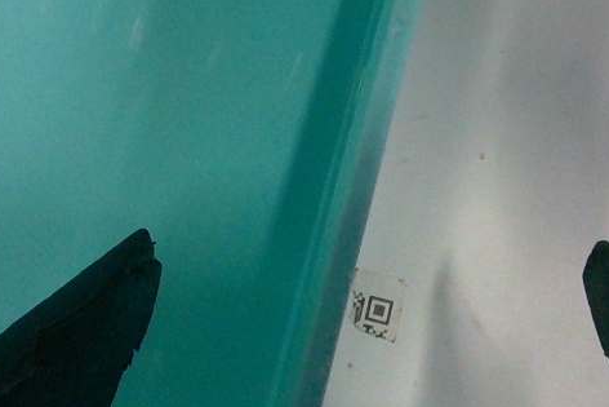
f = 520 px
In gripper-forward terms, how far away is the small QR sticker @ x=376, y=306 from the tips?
Roughly 36 mm ahead of the tips.
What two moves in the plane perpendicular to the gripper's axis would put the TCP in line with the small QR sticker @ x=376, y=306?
You'd move 7 mm right and 57 mm down.
